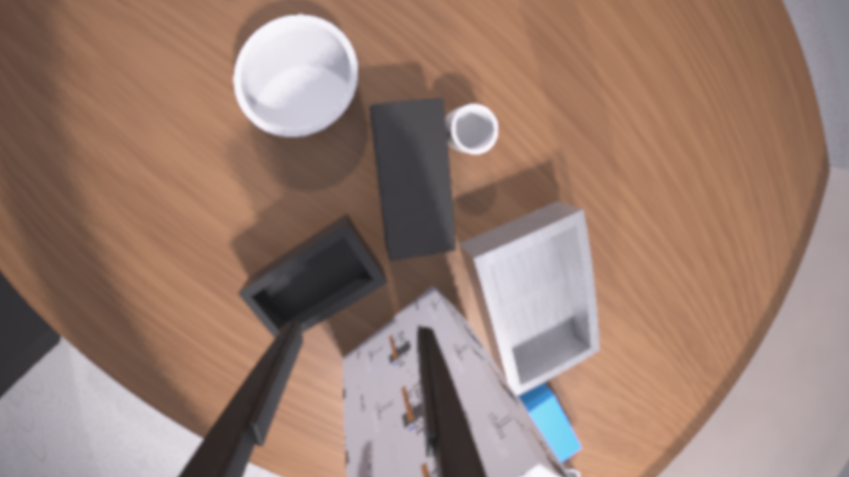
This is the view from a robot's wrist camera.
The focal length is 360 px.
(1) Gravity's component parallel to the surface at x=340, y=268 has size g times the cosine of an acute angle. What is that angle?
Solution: Approx. 90°
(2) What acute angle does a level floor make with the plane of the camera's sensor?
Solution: Approx. 20°
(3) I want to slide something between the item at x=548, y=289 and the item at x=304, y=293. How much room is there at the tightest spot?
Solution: Approx. 5.8 centimeters
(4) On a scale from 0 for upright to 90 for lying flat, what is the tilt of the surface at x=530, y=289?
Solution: Approx. 90°
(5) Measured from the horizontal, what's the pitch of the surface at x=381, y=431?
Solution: Approx. 90°
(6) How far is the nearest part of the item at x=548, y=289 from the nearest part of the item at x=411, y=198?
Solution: Approx. 1.1 centimeters
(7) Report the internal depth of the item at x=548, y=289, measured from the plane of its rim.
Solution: Approx. 2.5 centimeters
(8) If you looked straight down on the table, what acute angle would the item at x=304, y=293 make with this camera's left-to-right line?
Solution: Approx. 30°
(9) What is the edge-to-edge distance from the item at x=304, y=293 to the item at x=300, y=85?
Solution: Approx. 5.8 centimeters
